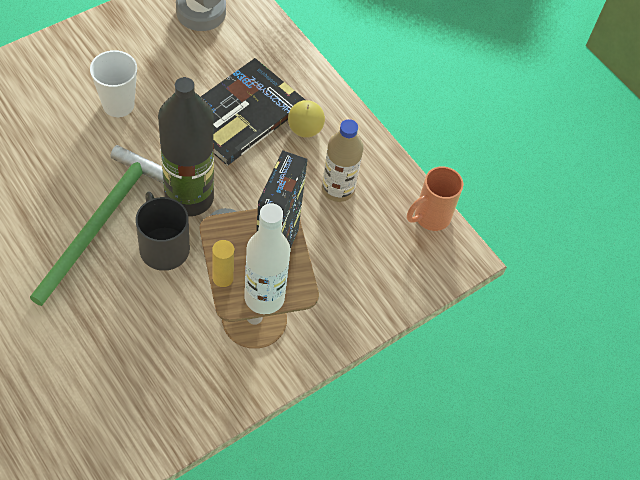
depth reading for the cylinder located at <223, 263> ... 1.48 m.
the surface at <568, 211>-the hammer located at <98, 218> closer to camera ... The hammer located at <98, 218>.
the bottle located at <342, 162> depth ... 1.77 m.
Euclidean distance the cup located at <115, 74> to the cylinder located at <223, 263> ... 0.61 m.
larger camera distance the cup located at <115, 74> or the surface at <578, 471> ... The surface at <578, 471>.
